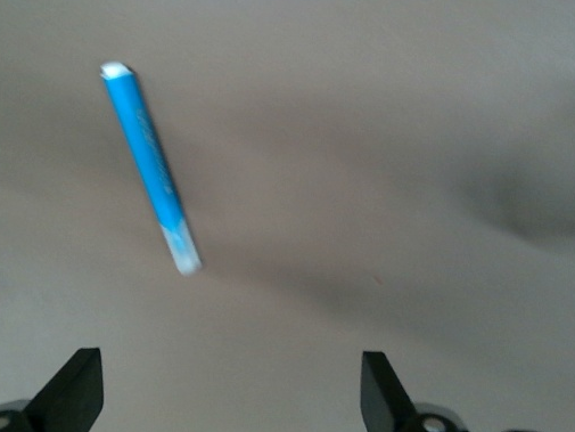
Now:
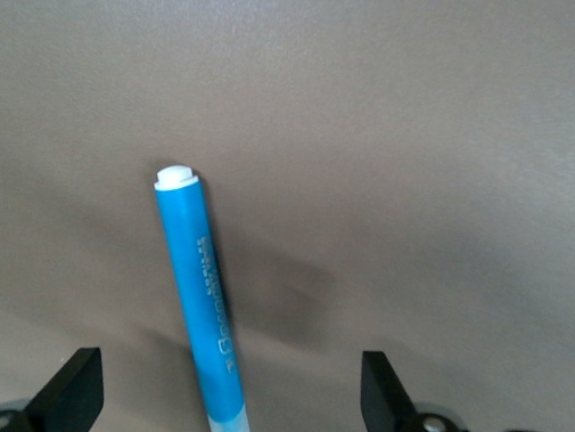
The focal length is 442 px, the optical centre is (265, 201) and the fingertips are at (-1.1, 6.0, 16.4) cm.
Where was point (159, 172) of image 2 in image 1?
[102, 65]
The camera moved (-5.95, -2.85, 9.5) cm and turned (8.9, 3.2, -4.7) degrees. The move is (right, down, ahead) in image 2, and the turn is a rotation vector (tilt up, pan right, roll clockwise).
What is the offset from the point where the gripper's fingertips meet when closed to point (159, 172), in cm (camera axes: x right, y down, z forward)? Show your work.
Match in image 1: (102, 65)
Lens distortion: small
Without the rotation = (102, 65) rotated by (-8.9, -3.2, 4.7) degrees = (89, 122)
Parallax in x = 89 - 159 = -70 px
Pixels from centre = 89 - 265 = -176 px
Depth = (focal length · move right - pixels from centre · move ahead) / parallax = (442 · (-5.95) - (-176) · 9.5) / (-70) = (-2629.9 - (-1672)) / (-70) = -957.9 / (-70) = 13.7 cm
Right of the camera = (x - centre x) · depth / focal length = (159 - 265) · 13.7 / 442 = -3.3 cm
Down from the camera = (y - centre y) · depth / focal length = (172 - 201) · 13.7 / 442 = -0.9 cm
Offset = (right, down, depth) - fingertips = (-3.3, -0.9, 13.7) - (-1.1, 6.0, 16.4) = (-2.2, -6.9, -2.7) cm
Between the fingers? no
